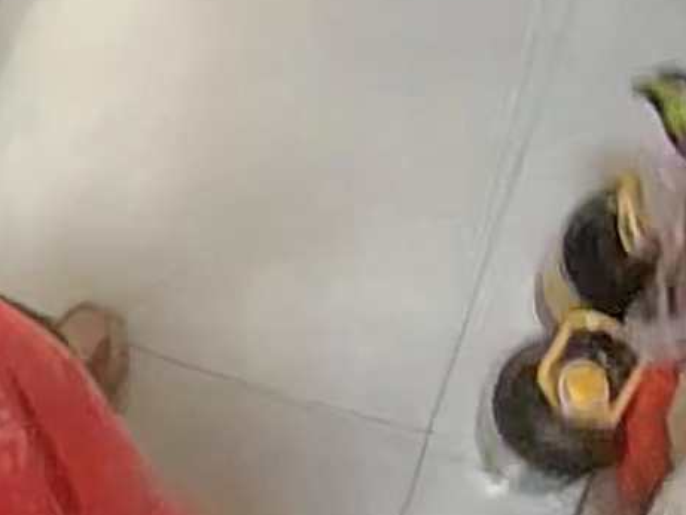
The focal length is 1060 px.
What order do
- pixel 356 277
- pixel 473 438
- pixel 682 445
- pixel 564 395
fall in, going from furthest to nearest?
pixel 356 277, pixel 473 438, pixel 564 395, pixel 682 445

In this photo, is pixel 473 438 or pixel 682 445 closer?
pixel 682 445

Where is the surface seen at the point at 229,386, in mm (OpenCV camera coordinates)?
(-146, 167, 1396)

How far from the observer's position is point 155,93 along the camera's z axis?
1570 mm

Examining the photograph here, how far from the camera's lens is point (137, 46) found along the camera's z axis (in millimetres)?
1572

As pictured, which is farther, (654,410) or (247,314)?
(247,314)

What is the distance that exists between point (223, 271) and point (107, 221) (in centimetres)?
18.2

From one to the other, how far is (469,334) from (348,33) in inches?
19.81

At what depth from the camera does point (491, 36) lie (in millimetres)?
1564

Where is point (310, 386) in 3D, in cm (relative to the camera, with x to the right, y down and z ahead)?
(-4.2, 16.8, 139.4)

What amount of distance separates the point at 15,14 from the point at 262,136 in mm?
398

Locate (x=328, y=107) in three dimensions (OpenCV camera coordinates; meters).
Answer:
(-0.022, -0.222, 1.569)

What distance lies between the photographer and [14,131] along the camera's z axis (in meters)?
1.544

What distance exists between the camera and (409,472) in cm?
135.5

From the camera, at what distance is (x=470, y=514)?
133.7 centimetres

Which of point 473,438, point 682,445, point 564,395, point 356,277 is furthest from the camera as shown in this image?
point 356,277

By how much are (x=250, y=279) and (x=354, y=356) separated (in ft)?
0.636

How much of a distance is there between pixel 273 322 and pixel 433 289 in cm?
22.4

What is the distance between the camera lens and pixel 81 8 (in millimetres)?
1579

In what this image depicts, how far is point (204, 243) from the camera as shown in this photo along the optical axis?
151.6 centimetres

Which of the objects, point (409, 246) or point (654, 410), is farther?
point (409, 246)

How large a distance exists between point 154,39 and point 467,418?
0.723 metres

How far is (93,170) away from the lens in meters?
1.545
